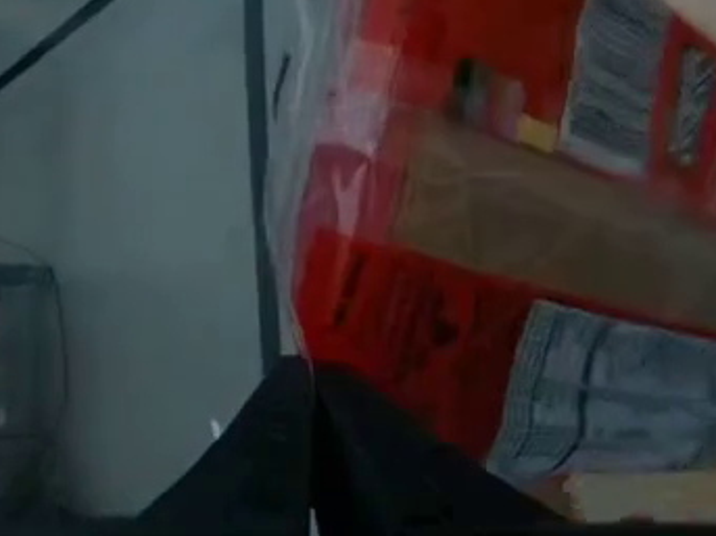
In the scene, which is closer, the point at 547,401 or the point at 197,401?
the point at 547,401

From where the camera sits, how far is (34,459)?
226.6 centimetres

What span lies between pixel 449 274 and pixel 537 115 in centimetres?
3.9

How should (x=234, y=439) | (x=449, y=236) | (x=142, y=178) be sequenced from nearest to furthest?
(x=234, y=439) < (x=449, y=236) < (x=142, y=178)

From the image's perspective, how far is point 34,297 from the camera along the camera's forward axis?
2325 millimetres

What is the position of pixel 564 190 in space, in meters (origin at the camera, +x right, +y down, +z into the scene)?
(0.042, -0.016, 0.147)

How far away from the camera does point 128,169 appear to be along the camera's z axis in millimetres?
2048

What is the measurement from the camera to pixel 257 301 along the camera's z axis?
1.64 meters

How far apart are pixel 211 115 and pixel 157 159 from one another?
10.48 inches

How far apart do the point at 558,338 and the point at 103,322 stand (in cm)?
210.9

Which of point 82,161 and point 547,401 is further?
point 82,161

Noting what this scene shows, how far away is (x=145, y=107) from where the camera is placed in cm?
201.5

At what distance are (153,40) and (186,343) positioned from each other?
3.110 ft

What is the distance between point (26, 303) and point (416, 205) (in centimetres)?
256.1

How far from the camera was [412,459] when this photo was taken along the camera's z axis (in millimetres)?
71

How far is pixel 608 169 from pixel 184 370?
1749 millimetres

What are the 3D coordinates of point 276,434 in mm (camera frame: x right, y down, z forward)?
(-9, 19, 75)

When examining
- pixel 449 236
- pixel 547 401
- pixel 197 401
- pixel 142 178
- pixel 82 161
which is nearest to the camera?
pixel 449 236

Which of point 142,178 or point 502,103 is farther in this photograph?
point 142,178

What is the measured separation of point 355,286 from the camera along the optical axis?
4.55 inches

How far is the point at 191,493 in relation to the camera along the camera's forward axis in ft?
0.20

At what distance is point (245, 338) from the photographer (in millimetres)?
1658

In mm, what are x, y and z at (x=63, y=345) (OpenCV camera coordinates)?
(-1022, 268, 2221)
